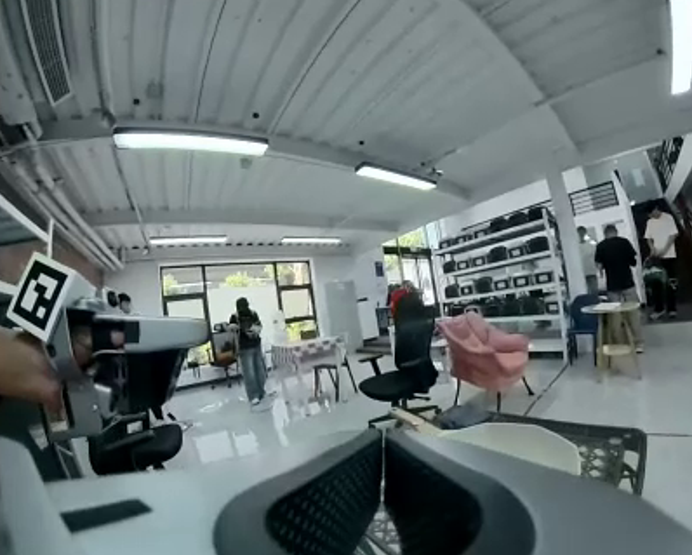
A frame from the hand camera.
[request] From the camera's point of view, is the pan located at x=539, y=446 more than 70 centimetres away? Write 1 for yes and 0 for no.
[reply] 0
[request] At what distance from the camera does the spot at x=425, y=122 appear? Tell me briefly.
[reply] About 255 centimetres.
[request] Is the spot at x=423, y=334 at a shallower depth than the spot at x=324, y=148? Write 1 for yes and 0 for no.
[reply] 1
